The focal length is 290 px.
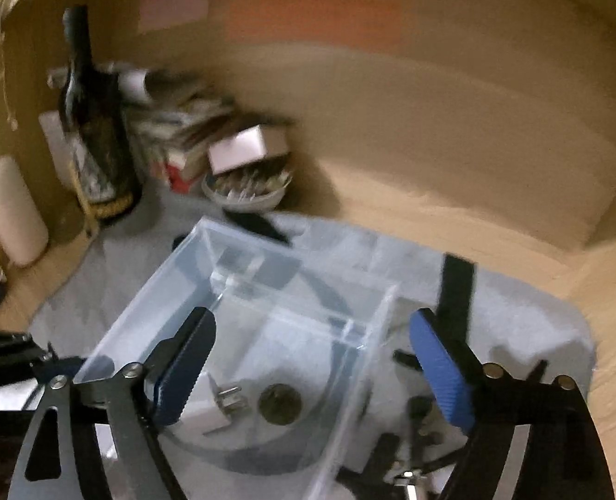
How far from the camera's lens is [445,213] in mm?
327

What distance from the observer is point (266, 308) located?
255 millimetres

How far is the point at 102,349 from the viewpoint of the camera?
143mm

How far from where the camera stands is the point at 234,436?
17.4 cm

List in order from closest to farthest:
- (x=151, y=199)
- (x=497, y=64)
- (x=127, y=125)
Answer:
(x=497, y=64)
(x=127, y=125)
(x=151, y=199)

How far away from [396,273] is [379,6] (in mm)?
280

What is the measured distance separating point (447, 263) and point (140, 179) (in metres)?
0.382

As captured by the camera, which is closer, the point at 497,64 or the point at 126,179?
the point at 497,64

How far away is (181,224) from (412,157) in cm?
28.2

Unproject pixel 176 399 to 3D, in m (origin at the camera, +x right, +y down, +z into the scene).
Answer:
(-0.039, 0.045, 0.071)

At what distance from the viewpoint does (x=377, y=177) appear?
0.333 meters

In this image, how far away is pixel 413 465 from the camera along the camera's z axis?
0.526ft

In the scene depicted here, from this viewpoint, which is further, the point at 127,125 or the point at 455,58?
the point at 127,125

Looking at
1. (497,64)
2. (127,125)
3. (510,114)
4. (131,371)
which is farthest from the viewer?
(127,125)

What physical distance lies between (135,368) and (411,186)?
33.0 centimetres

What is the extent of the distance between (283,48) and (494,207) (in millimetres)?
312

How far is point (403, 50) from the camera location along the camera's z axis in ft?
0.729

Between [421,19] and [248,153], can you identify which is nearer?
[421,19]

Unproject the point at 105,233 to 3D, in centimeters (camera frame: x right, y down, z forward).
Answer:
(-24.3, -1.7, 27.9)

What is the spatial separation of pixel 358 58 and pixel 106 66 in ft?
0.887

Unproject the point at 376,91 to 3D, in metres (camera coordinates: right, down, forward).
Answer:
(0.073, -0.169, 0.264)

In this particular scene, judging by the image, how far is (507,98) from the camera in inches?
8.11

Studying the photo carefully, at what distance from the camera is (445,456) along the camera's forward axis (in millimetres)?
162
